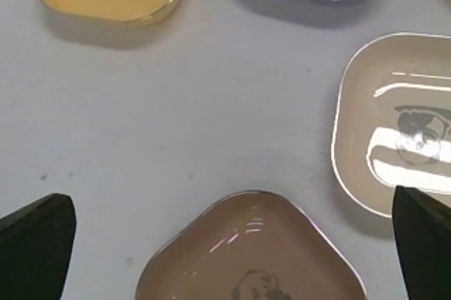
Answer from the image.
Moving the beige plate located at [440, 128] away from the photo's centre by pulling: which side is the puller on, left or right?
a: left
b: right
b
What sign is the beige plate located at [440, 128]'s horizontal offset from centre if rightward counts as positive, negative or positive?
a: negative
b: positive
b
